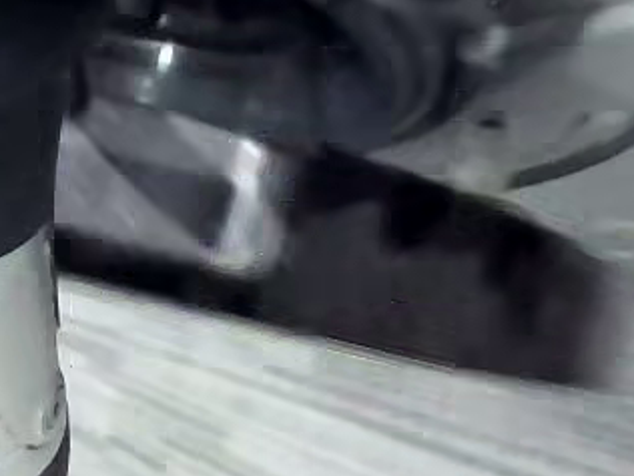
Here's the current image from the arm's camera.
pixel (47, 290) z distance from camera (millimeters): 78
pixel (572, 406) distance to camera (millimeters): 566
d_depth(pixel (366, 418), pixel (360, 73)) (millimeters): 472
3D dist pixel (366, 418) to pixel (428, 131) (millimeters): 471
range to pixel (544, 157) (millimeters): 348
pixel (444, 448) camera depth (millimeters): 629
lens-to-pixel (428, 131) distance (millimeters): 274
